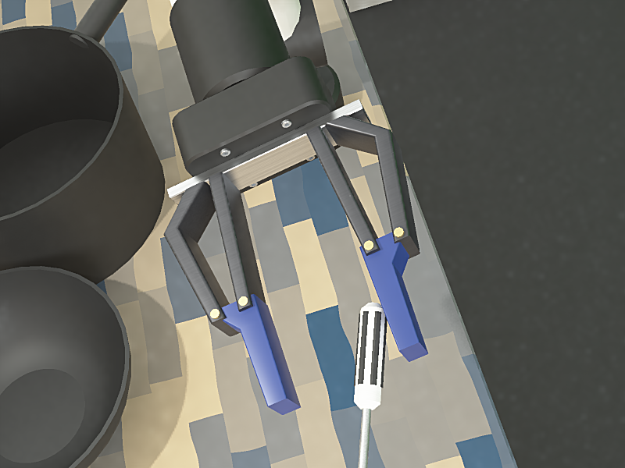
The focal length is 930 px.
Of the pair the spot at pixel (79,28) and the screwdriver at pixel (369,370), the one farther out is the spot at pixel (79,28).
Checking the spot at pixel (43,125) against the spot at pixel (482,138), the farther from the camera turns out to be the spot at pixel (482,138).
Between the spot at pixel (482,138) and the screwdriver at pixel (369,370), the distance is 122 cm.
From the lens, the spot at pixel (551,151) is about 154 cm away.
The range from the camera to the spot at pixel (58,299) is 70 cm.
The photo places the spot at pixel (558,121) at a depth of 158 cm.
